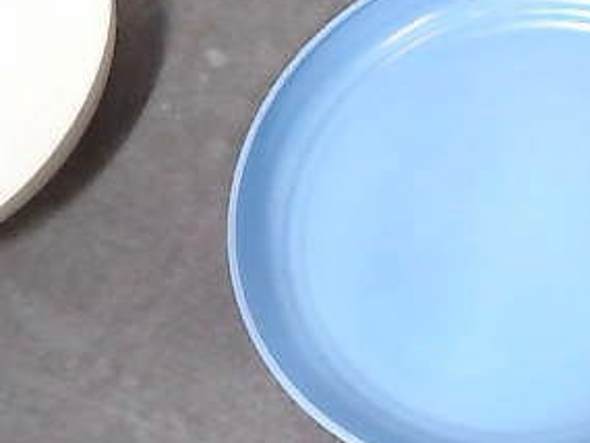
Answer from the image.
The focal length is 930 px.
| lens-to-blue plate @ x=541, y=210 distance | 0.326 meters |
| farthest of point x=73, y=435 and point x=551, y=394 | Point x=73, y=435 |
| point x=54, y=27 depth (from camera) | 0.430 meters |
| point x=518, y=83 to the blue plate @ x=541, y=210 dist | 0.052 meters |
